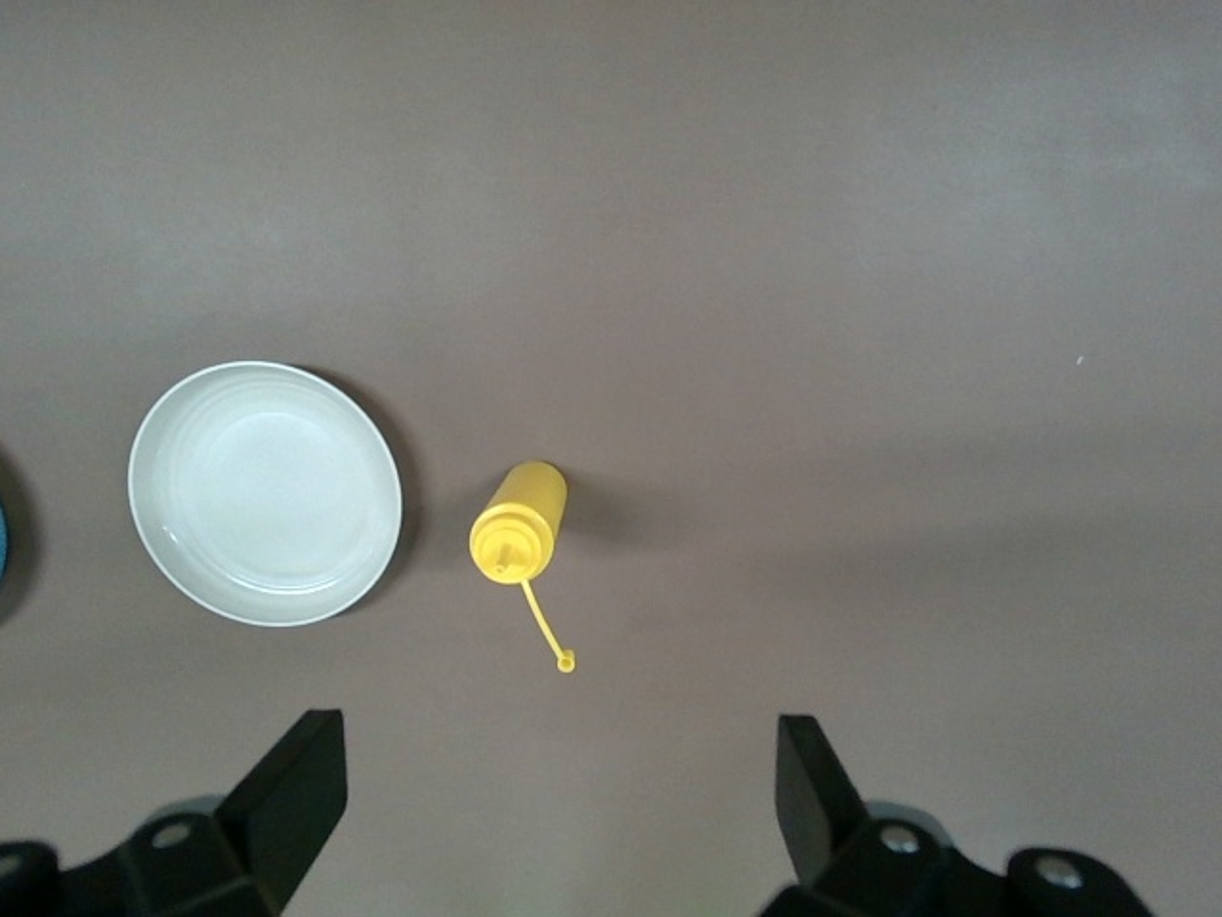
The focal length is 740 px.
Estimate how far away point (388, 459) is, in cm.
53.0
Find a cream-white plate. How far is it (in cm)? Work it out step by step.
Location: (264, 495)
Edge pixels: (128, 493), (400, 493)
Size in the image = 400 - 128 = 272 px
True size ≈ 19.6 cm
Depth = focal length × true size / size in the image = 740 × 19.6 / 272 = 53.3 cm
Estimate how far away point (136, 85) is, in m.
0.50
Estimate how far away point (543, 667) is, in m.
0.59
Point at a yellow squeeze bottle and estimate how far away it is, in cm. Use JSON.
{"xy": [516, 530], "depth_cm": 41.0}
